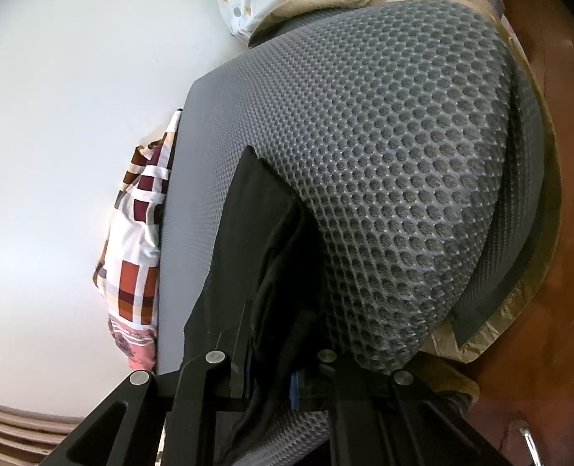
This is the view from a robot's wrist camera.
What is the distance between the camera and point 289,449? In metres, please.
0.10 m
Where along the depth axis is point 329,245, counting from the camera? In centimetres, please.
11 cm
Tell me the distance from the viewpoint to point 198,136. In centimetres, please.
32 cm
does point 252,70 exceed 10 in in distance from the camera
no
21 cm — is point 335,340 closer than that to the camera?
yes
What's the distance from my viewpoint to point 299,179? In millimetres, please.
126 mm
